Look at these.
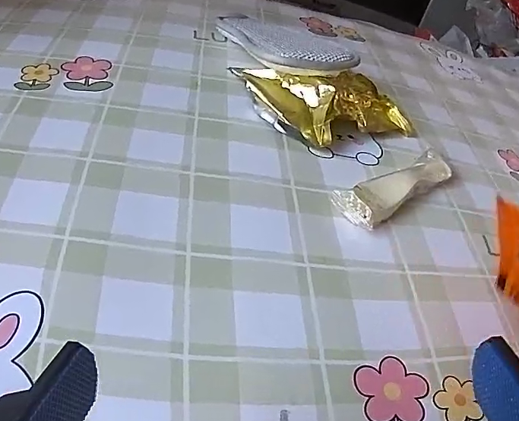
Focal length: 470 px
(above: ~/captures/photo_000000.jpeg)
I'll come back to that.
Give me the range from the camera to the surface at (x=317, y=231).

27.9 cm

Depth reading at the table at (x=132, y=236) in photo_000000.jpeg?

24.2 cm

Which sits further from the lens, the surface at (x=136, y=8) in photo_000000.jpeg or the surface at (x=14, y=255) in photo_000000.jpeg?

The surface at (x=136, y=8) in photo_000000.jpeg

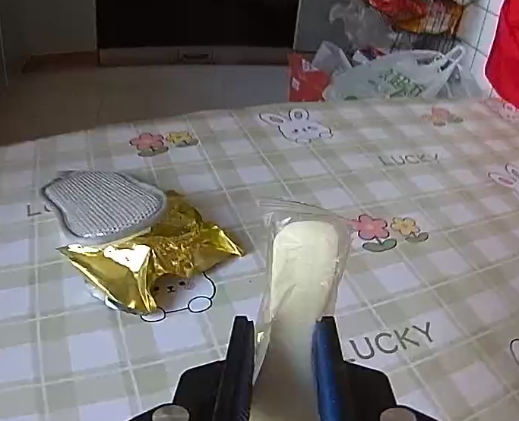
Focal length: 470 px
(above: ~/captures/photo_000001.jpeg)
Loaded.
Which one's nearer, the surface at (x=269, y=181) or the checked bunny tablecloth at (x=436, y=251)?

The checked bunny tablecloth at (x=436, y=251)

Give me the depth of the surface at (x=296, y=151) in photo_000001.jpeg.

56.3 cm

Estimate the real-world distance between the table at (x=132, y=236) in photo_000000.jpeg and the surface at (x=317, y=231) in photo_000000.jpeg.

10.8 cm

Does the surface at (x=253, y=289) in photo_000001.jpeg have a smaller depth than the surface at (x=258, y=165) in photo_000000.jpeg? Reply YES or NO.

NO

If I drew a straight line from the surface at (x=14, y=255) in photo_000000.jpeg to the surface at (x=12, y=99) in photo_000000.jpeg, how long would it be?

14.3 cm

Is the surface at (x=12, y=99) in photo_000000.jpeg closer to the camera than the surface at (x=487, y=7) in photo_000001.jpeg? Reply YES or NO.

YES

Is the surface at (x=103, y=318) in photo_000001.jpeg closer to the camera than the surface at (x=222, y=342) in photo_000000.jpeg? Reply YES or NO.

NO

